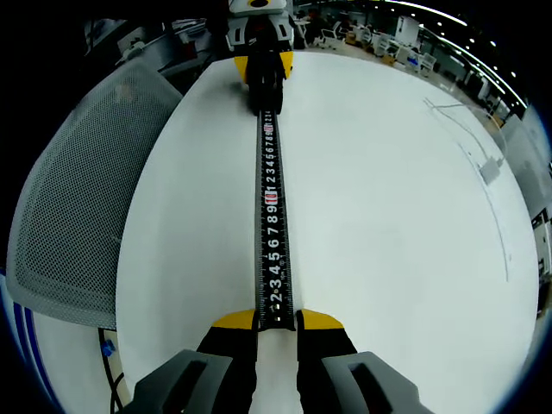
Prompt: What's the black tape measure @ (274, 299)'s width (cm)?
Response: About 2.4 cm.

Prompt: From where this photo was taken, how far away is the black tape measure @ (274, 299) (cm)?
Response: About 11.6 cm.

